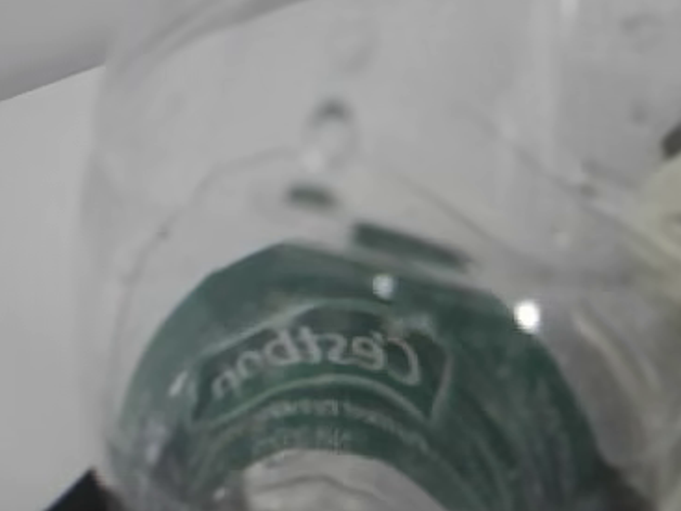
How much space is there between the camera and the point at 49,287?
0.350m

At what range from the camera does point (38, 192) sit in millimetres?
405

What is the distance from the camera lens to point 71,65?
1.718 ft

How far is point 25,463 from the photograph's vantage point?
0.280 meters

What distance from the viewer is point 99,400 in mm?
300

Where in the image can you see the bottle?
(399, 300)

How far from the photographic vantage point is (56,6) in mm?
499

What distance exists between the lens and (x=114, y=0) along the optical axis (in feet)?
1.727

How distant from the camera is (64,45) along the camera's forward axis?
0.514 metres
